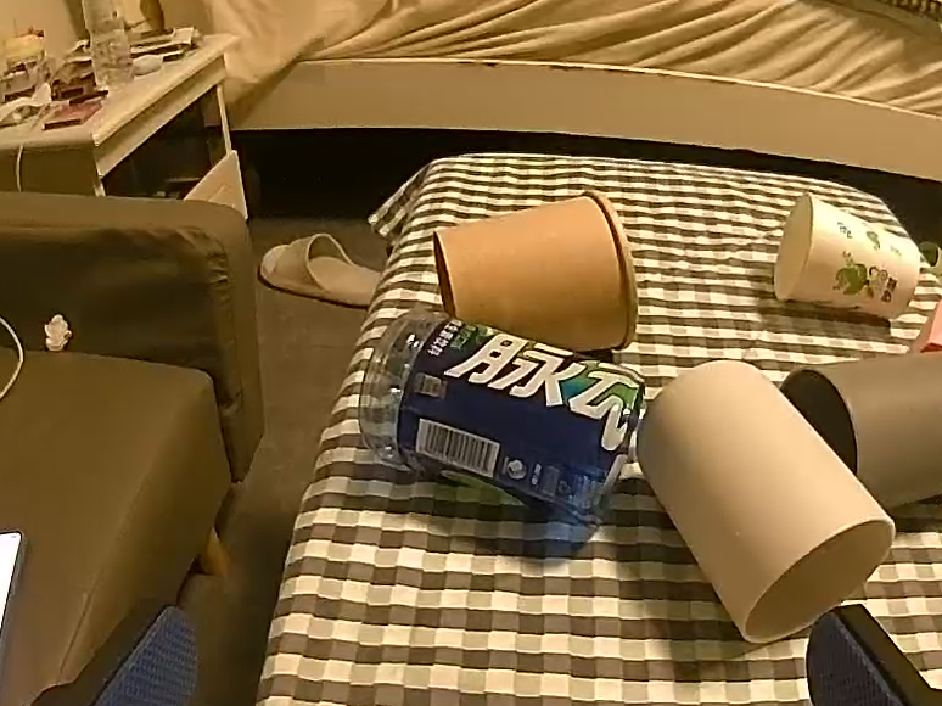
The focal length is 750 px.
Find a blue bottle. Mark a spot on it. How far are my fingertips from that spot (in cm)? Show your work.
Where the fingertips would meet: pixel (496, 592), depth ≈ 13.1 cm
Blue bottle: pixel (463, 401), depth ≈ 29.4 cm
Forward = object depth − fingertip depth = 29.4 − 13.1 = 16.3 cm
Right of the fingertips ≈ -1.3 cm
Down from the fingertips ≈ -3.3 cm
Distance = √(forward² + right² + down²) = √(16.3² + (-1.3)² + (-3.3)²) = 16.7 cm
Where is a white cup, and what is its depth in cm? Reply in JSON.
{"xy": [834, 258], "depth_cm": 40.9}
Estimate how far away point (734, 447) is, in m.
0.27
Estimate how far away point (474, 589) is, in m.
0.29
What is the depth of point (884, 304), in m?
0.42
